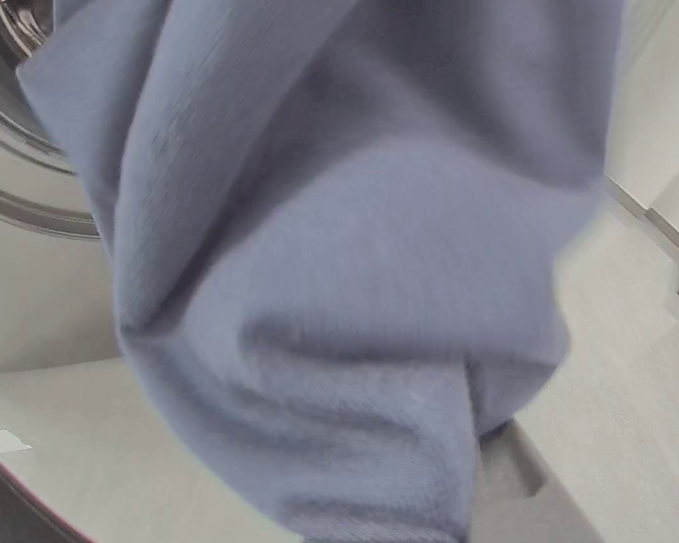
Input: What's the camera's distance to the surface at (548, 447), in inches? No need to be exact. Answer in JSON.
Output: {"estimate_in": 21}
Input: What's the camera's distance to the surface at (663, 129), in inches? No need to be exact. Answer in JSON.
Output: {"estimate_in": 49}
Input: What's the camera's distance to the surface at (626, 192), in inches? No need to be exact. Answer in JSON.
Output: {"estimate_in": 62}
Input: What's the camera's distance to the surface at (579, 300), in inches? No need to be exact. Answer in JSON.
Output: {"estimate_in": 33}
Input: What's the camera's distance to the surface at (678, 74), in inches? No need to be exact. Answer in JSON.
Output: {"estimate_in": 42}
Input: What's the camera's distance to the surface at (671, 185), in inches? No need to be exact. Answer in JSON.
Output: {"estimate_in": 56}
